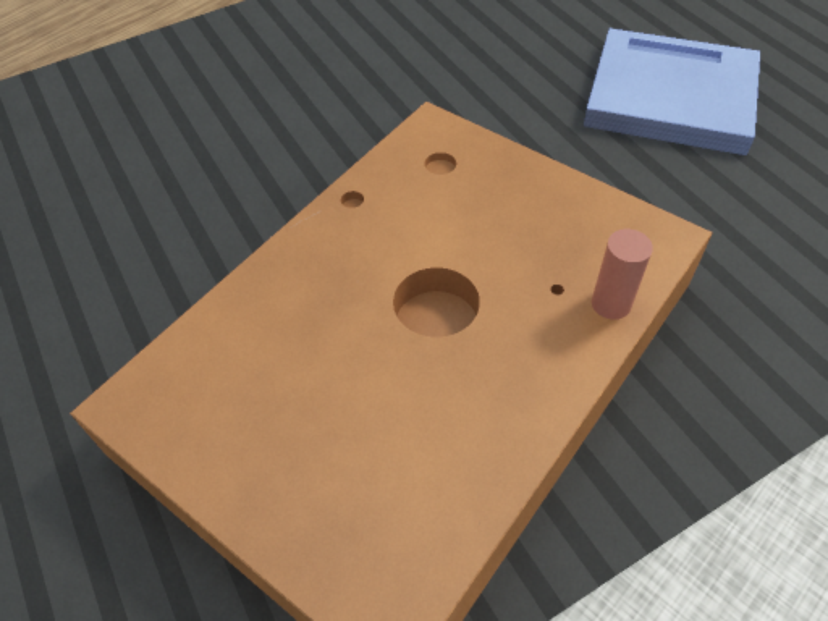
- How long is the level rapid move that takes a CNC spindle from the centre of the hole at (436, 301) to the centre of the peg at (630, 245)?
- 7 cm
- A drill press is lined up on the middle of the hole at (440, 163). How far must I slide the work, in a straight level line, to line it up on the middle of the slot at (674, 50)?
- 18 cm
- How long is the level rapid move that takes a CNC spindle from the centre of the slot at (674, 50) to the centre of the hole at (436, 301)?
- 23 cm
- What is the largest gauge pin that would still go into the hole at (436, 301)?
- 3 cm
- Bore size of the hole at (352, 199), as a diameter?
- 1 cm
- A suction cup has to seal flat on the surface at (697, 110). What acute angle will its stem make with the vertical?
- 0°
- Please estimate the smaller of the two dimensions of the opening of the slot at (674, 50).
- 1 cm
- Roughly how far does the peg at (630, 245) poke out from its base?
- 3 cm
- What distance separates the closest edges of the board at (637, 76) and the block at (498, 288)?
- 7 cm
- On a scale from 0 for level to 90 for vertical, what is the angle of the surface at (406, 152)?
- 0°
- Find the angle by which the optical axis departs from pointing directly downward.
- 36°
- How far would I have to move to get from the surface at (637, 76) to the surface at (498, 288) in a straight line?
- 19 cm
